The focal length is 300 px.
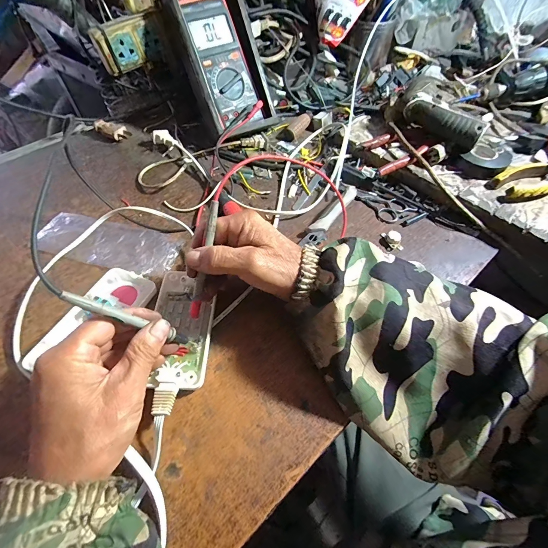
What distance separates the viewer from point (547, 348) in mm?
241

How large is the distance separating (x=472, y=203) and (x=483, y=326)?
0.211m

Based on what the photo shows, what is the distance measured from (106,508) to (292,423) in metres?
0.148

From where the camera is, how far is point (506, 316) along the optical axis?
0.264 metres

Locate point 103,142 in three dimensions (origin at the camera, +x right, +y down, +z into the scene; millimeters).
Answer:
(-285, -220, 500)

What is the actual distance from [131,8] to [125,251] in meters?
0.377

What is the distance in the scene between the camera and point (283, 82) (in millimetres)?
529

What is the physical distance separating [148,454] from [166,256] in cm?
20.2

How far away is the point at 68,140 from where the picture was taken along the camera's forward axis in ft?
1.620

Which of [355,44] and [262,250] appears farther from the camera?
[355,44]

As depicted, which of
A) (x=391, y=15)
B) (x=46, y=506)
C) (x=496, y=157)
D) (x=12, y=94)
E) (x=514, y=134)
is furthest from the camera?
(x=12, y=94)

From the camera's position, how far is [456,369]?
265mm

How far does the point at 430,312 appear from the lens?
25.9cm

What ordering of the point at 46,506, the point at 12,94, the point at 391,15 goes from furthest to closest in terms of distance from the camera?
1. the point at 12,94
2. the point at 391,15
3. the point at 46,506

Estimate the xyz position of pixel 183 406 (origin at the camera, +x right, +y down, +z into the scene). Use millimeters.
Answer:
(-84, 122, 275)

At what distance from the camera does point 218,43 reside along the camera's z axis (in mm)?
443

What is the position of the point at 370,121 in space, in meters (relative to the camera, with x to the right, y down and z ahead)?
(0.163, -0.258, 0.504)

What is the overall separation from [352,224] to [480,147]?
217 mm

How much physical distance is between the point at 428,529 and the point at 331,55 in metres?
0.812

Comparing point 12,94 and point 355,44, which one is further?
point 12,94

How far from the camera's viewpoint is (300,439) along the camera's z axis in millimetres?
263

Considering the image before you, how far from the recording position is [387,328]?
0.258 m

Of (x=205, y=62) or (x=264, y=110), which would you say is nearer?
(x=205, y=62)
